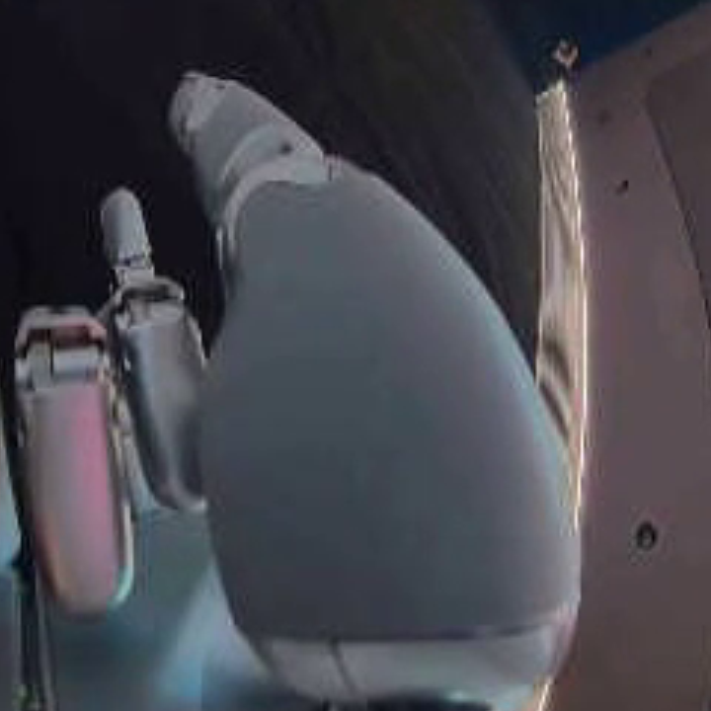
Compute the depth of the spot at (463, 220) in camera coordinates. Approx. 147.1 cm.
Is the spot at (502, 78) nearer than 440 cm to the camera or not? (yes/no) Yes.
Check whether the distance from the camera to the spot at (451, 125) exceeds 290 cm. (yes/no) No.
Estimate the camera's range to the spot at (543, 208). Approx. 244.4 cm.
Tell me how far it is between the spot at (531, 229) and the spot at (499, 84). Approx. 68.5 cm.
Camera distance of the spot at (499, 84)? Approx. 204.4 cm.
